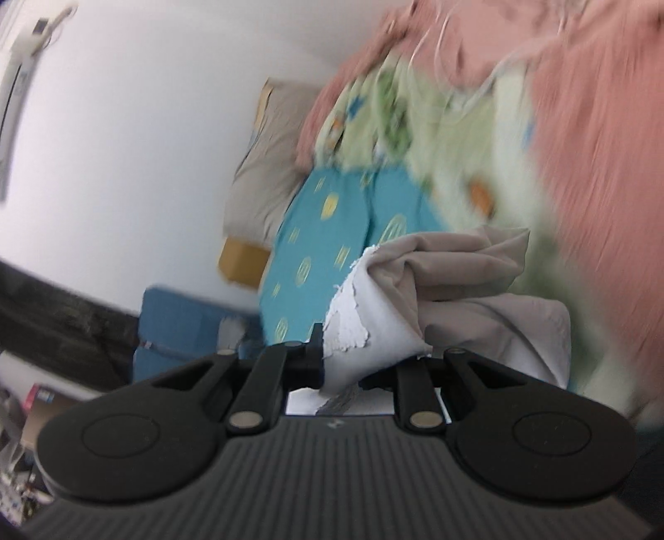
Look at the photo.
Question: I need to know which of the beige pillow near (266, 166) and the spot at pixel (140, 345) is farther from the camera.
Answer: Looks like the spot at pixel (140, 345).

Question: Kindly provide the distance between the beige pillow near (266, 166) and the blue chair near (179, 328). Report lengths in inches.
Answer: It's about 39.4 in.

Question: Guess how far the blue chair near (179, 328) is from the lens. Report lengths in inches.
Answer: 58.5 in.

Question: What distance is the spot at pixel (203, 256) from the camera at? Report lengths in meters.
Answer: Its depth is about 1.418 m.

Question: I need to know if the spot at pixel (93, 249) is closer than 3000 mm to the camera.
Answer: yes

